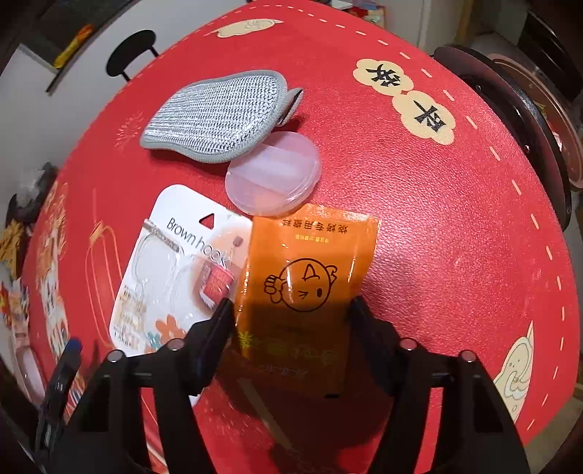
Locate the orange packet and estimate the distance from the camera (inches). column 306, row 277, 4.8 inches
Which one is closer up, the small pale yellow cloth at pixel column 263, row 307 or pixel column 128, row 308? I'd need a view that shows the small pale yellow cloth, and this one doesn't.
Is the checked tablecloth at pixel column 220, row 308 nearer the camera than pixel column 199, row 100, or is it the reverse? I don't see the checked tablecloth anywhere in the frame.
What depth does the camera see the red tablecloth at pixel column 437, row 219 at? Maybe 4.7 inches.
